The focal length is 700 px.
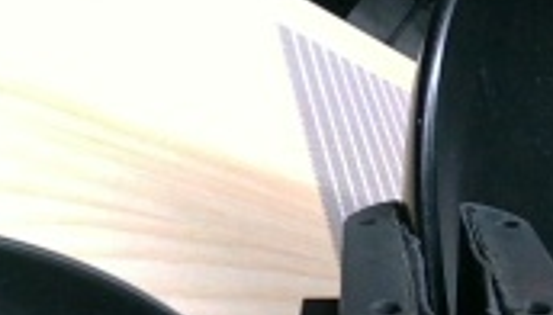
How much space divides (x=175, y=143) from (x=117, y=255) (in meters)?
0.072

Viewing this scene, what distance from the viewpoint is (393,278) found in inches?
3.38

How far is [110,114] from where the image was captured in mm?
297

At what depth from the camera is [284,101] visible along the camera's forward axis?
38.7 cm

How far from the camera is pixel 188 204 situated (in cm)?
29.0

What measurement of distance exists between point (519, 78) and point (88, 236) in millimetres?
153

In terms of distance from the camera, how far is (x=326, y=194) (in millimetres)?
354

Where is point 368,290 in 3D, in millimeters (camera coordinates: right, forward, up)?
(11, 83, -16)

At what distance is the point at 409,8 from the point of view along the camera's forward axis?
7.527 ft

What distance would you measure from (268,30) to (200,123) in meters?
0.119

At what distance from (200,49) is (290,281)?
13.5 cm

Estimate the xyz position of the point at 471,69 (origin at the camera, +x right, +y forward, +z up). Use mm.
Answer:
(49, 172, 22)

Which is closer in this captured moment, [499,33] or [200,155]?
[499,33]

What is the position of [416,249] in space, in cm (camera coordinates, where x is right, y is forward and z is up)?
(2.0, 9.8, -1.3)

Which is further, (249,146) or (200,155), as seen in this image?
(249,146)

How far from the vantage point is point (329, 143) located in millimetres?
389

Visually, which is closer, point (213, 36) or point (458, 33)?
point (458, 33)

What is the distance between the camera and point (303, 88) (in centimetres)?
40.9

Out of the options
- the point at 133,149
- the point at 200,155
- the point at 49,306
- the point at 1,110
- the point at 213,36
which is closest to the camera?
the point at 49,306

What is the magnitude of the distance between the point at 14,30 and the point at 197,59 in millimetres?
92

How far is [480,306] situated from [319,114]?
1.063 ft

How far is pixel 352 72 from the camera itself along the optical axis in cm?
46.4

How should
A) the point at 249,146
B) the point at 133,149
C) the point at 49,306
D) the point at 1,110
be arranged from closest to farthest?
the point at 49,306, the point at 1,110, the point at 133,149, the point at 249,146
